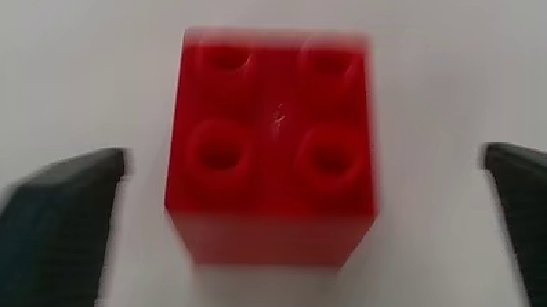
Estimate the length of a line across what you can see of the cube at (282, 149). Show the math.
Real span: about 3.5 cm
Edges: (170, 147), (371, 152)
Span in pixels = sqrt((371 - 170)^2 + (152 - 147)^2) = 201 px
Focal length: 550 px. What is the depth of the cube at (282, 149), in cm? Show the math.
Depth = focal length * real span / span in pixels = 550 * 3.5 / 201 = 9.6 cm
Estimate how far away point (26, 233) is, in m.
0.066
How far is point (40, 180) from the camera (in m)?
0.078
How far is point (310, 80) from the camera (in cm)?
10.0
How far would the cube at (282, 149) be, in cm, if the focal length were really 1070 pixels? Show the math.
Depth = focal length * real span / span in pixels = 1070 * 3.5 / 201 = 18.6 cm
